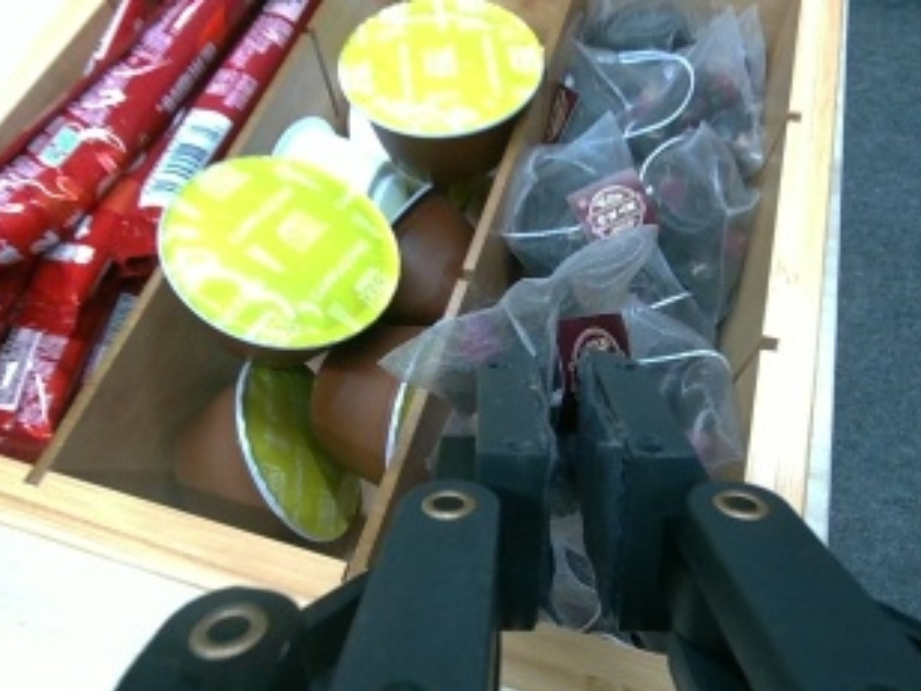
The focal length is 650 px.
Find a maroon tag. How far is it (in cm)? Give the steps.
Position in the image: (611, 201)
Endpoints: (581, 221), (644, 193)
Size in the image = √((644 - 581)² + (221 - 193)²) = 69 px
True size ≈ 1.9 cm
Distance from the camera = focal length × true size / size in the image = 650 × 1.9 / 69 = 17.9 cm
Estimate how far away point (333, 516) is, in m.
0.17
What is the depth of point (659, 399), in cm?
8.8
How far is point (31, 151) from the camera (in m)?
0.17
